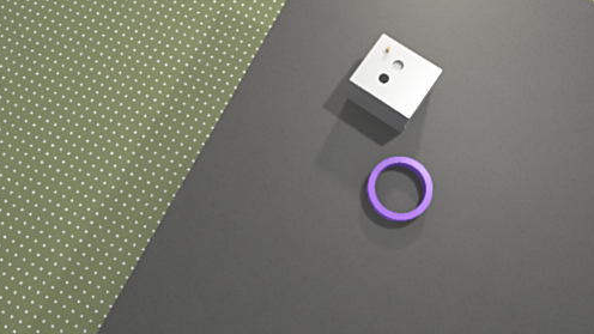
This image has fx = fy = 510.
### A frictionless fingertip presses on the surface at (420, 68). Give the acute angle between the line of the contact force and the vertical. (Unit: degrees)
0

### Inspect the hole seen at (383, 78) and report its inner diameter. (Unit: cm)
1.6

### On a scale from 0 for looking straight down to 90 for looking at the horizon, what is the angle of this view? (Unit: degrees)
13

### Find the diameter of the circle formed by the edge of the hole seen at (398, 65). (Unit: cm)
1.7

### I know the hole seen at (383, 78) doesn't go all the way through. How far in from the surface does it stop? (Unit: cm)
3.1

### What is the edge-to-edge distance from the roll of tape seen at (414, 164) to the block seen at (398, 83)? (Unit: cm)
4.3

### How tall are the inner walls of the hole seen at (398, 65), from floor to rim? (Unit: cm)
0.9

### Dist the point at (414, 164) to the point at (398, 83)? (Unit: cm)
12.3

